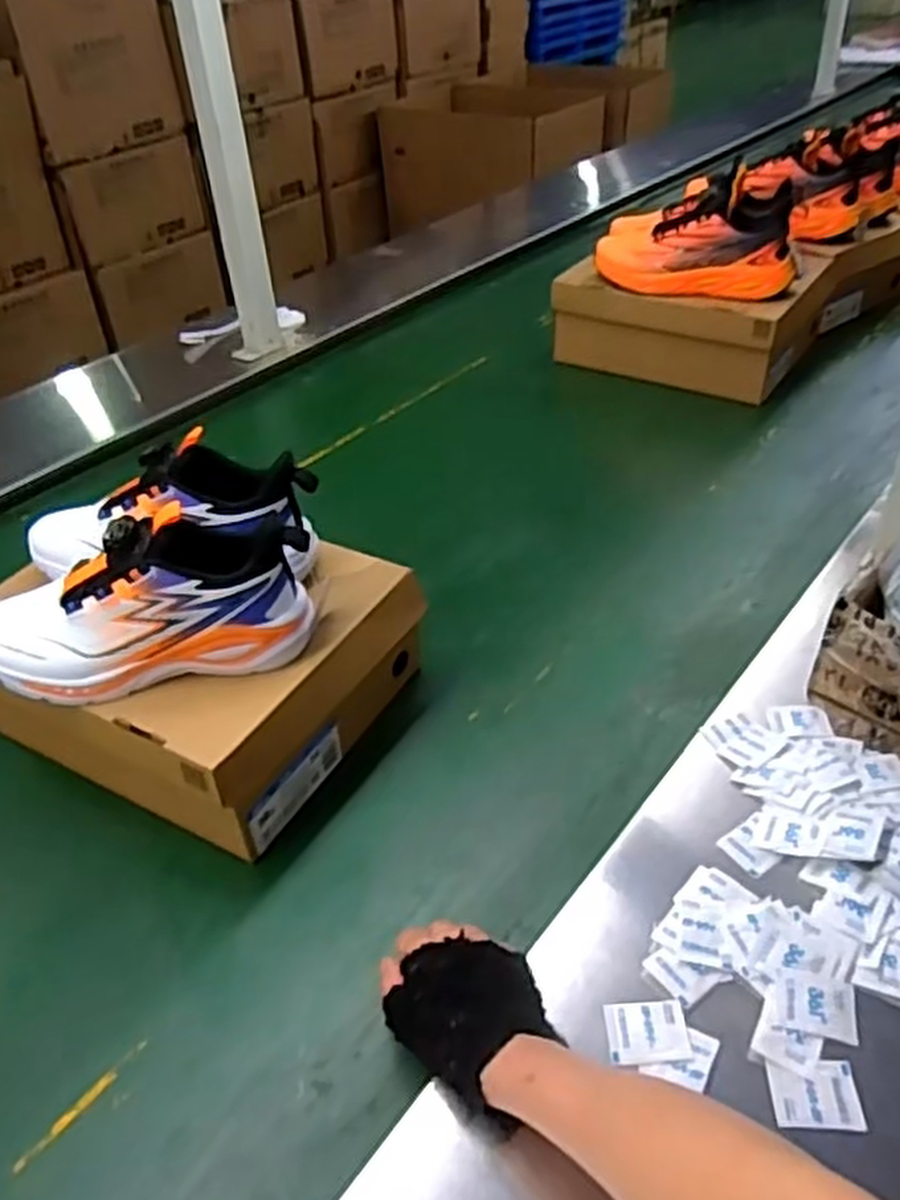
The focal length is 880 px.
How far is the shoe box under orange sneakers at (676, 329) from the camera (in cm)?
125.0
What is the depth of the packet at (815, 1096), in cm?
47.7
